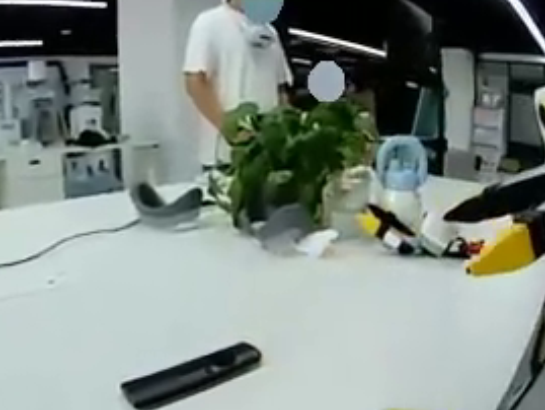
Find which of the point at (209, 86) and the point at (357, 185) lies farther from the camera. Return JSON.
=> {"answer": "point at (209, 86)"}
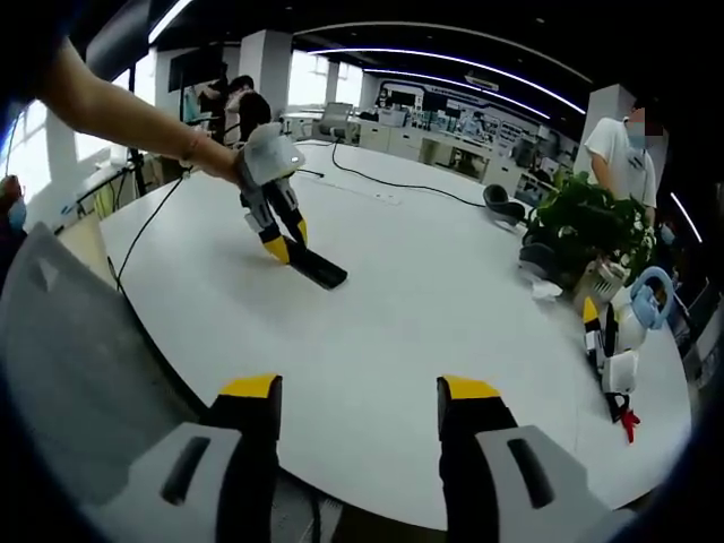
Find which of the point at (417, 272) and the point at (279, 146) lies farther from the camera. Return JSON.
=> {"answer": "point at (417, 272)"}
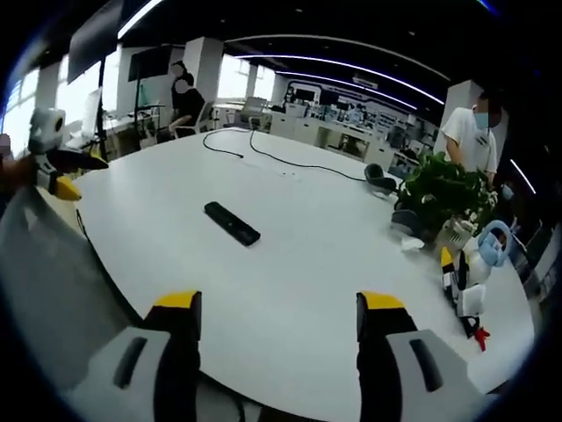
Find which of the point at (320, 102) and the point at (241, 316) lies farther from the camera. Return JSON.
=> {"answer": "point at (320, 102)"}
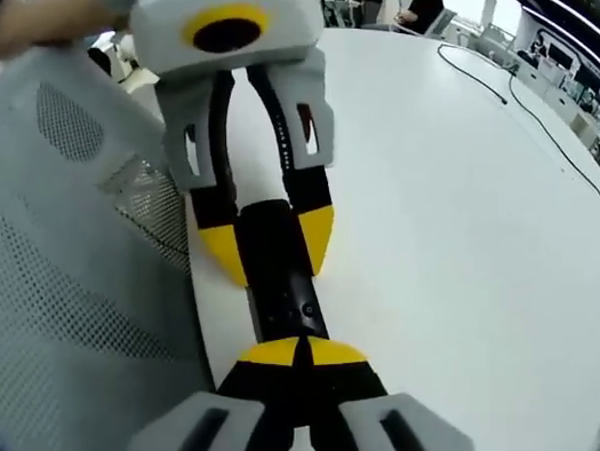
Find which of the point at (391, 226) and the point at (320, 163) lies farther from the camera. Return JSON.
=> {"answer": "point at (391, 226)"}
